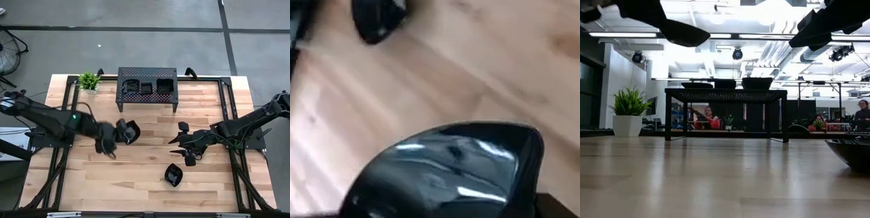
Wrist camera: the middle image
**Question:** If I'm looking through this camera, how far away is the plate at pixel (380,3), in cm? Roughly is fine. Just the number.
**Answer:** 46

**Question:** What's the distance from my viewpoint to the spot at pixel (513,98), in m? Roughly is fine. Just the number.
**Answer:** 0.34

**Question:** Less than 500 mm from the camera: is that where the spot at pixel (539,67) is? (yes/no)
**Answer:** yes

